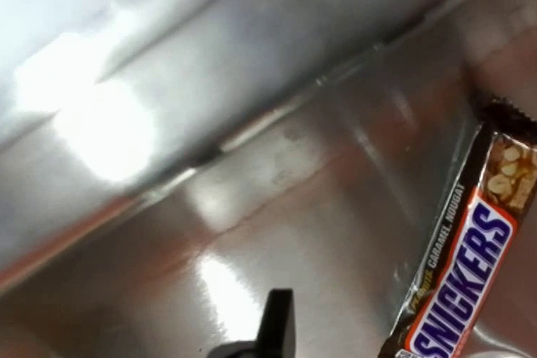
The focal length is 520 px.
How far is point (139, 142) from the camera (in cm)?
11.3
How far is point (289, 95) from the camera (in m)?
0.111
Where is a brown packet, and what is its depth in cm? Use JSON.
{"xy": [505, 162], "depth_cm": 20.5}
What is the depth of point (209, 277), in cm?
24.3
